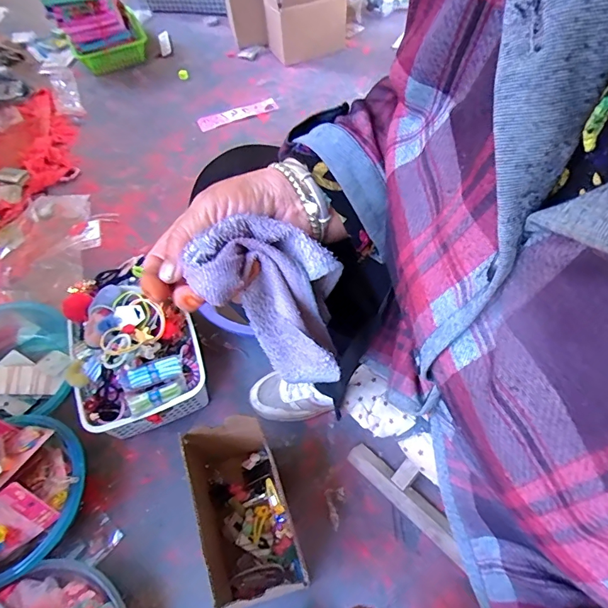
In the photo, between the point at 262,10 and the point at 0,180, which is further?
the point at 262,10

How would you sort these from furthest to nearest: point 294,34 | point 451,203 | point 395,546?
point 294,34 > point 395,546 > point 451,203

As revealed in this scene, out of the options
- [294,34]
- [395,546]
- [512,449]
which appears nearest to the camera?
[512,449]

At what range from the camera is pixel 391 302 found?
0.37 meters

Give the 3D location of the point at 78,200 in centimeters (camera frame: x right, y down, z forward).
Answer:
(-57.8, -26.6, 108.9)

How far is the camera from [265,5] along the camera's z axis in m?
1.32

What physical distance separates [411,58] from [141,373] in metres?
0.56

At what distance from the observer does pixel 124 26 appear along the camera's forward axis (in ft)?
4.54

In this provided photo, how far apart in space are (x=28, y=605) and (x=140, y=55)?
158.3cm

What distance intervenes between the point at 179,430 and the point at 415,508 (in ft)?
1.29

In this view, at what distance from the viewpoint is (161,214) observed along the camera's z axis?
1.03 m

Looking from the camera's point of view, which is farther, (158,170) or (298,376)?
(158,170)

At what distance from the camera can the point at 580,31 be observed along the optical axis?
4.66 inches

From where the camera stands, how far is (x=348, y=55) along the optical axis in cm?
134.7

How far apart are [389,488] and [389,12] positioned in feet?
5.29

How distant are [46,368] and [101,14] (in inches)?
46.61

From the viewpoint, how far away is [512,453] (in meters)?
0.16

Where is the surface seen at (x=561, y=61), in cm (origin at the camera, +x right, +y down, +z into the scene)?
(7.4, -7.0, 12.2)

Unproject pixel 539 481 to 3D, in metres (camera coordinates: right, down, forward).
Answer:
(0.086, 0.065, 0.154)

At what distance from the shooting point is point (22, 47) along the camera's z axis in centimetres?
165.6

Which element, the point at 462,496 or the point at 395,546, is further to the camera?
the point at 395,546

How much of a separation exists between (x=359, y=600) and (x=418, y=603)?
79 mm

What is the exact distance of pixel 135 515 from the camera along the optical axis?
64.9 centimetres
